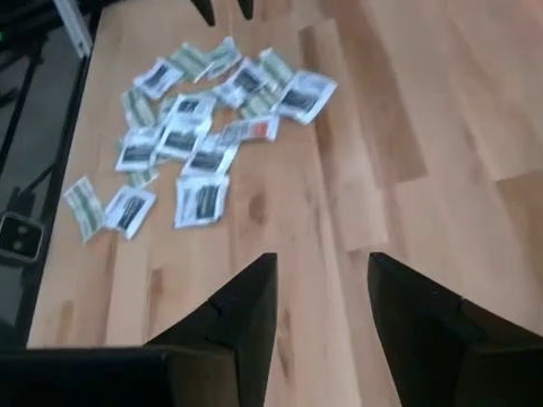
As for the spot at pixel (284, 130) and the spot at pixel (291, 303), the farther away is the spot at pixel (284, 130).
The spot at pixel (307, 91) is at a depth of 14.9 inches.
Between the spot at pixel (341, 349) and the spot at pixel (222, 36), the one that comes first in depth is the spot at pixel (341, 349).
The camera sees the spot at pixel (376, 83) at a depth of 13.9 inches.
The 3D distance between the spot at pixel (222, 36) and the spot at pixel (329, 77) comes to 6.9 inches.
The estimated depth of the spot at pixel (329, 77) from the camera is 14.9 inches.
